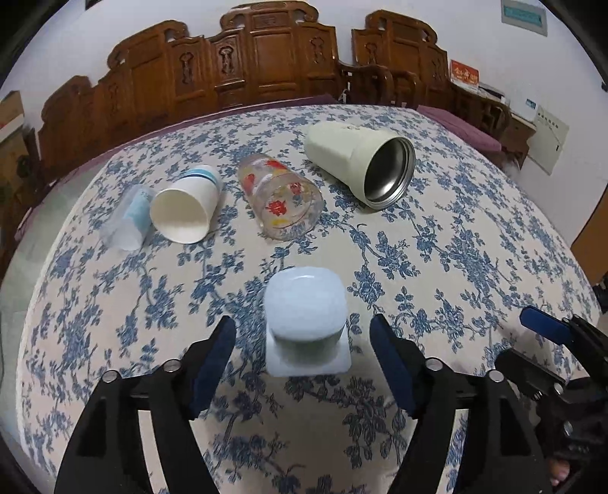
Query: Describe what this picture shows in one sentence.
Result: Several cups and a cream-coloured container lie on a table with a blue floral covering, near a white upside-down cup-like object, with black gripper parts in the foreground and carved wooden seating behind.
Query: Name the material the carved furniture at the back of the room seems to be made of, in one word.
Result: Wood
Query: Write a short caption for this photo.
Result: A robot gripper faces a collection of cups on a floral-patterned table.
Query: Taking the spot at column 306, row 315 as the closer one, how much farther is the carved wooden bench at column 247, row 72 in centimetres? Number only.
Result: 79.4
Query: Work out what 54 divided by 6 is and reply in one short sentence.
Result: 54 divided by 6 is 9.
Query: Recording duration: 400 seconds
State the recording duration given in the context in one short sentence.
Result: The recording duration is 400 seconds.
